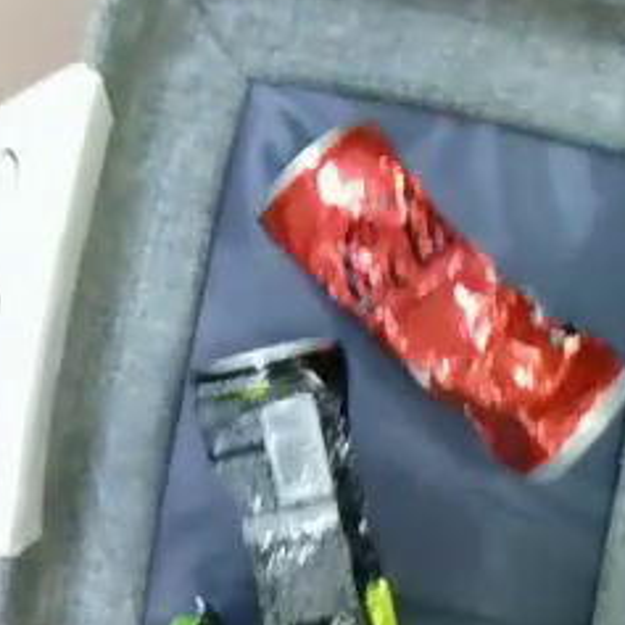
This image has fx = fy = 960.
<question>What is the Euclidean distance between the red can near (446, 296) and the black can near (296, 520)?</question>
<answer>82 mm</answer>
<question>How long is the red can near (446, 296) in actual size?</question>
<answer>126 mm</answer>
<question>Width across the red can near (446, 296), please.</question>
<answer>44 mm</answer>
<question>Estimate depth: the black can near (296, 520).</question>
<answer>285 mm</answer>
